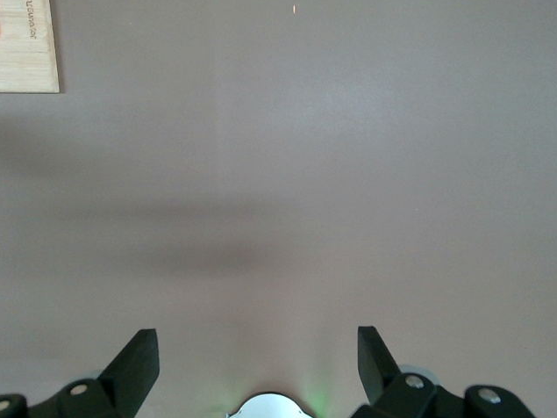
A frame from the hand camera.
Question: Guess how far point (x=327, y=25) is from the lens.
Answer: 576mm.

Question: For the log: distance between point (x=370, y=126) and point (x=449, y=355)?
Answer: 492mm.

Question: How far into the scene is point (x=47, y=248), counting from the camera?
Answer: 659mm.

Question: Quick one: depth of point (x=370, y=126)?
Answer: 606mm.

